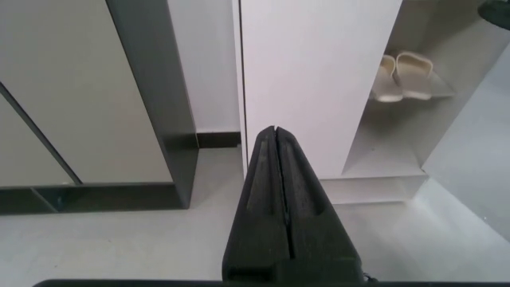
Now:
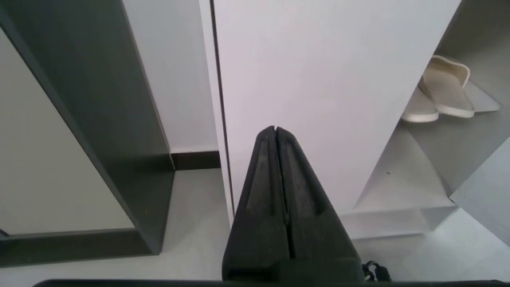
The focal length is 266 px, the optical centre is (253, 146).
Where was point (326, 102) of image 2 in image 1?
[314, 82]
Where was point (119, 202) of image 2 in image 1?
[165, 158]
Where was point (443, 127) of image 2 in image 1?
[417, 112]
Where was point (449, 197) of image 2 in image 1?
[421, 168]
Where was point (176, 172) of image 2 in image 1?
[200, 150]
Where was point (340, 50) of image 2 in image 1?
[322, 47]
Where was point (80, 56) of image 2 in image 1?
[149, 50]
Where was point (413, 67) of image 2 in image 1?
[372, 59]
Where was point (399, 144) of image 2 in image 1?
[385, 128]
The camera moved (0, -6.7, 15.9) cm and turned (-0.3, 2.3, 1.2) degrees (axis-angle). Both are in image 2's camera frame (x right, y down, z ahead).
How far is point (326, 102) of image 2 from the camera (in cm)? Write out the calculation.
Match in image 1: (314, 82)
Lens distortion: small
Corrected for the turn = (314, 82) rotated by (0.3, -2.3, -1.2) degrees = (302, 80)
Parallax in x = 302 − 326 = -24 px
Pixels from centre = 302 − 253 = 49 px
Depth = (focal length × move right − pixels from centre × move ahead) / parallax = (266 × 0 − 49 × 15.9) / (-24) = (0 − 779.1) / (-24) = -779.1 / (-24) = 32.5 cm
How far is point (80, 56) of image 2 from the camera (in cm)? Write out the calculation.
Match in image 1: (149, 50)
Lens distortion: small
Corrected for the turn = (149, 50) rotated by (0.3, -2.3, -1.2) degrees = (134, 49)
Parallax in x = 134 − 80 = 54 px
Pixels from centre = 134 − 253 = -119 px
Depth = (focal length × move right − pixels from centre × move ahead) / parallax = (266 × 0 − (-119) × 15.9) / 54 = (0 − (-1892.1)) / 54 = 1892.1 / 54 = 35.0 cm
